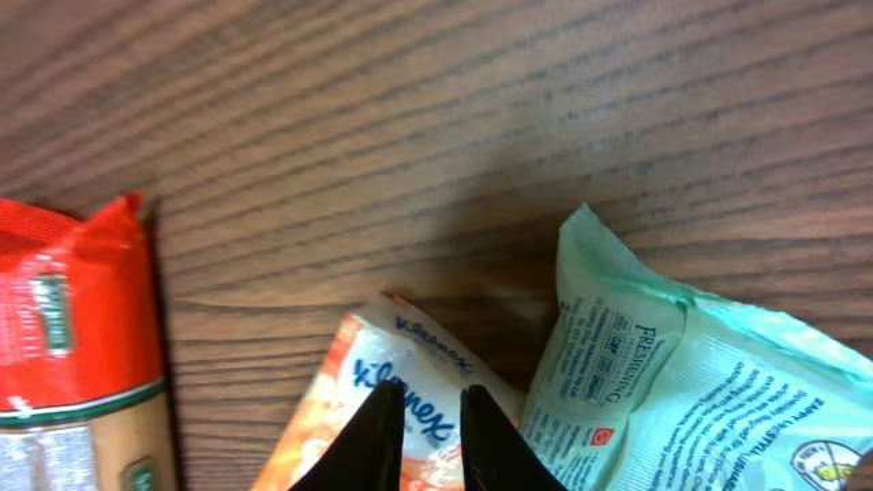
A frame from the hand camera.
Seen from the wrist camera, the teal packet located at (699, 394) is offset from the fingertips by 0.058 metres to the right.
